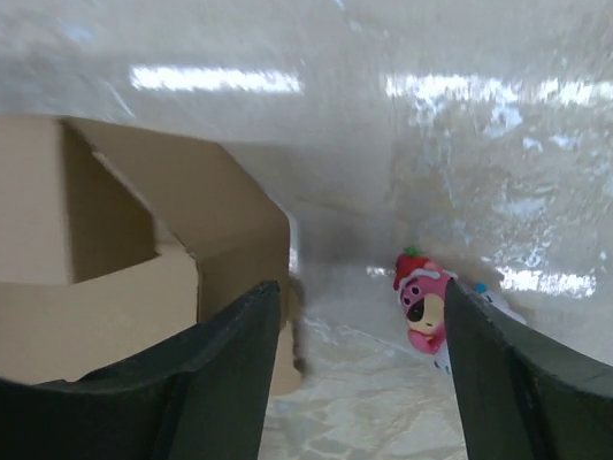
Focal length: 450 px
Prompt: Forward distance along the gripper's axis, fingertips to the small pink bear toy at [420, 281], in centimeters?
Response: Roughly 2.7 centimeters ahead of the tips.

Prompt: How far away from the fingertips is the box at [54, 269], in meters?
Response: approx 0.092 meters

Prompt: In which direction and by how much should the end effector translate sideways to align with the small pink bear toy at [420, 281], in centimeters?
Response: Roughly 2.5 centimeters to the right for the small pink bear toy at [420, 281].

